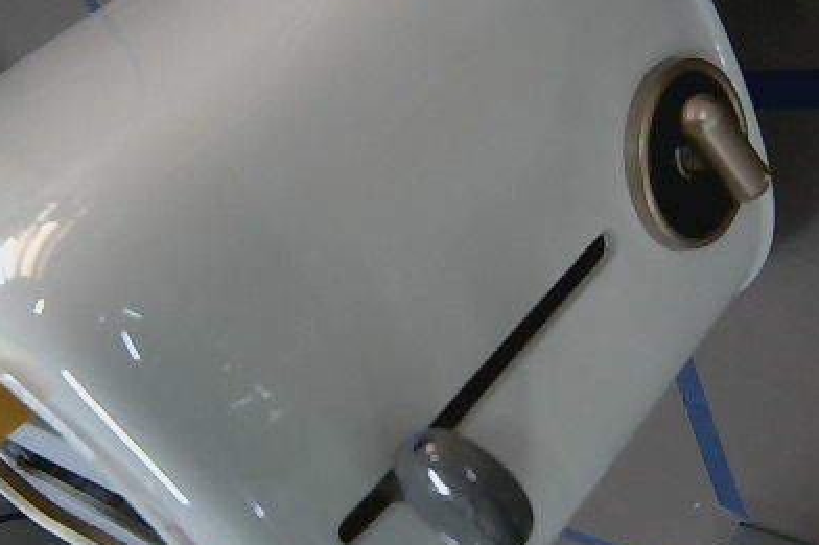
how big is the knob lengthwise
Reply in plain English.
Answer: Somewhere around 3.8 centimetres.
What is the direct line distance between the silver lever at pixel (462, 493) and the knob at pixel (711, 155)? Reply in plain English.
Answer: 9.0 centimetres or so.
What is the depth value of the knob? Reply in plain English.
Answer: Approximately 19.1 centimetres.
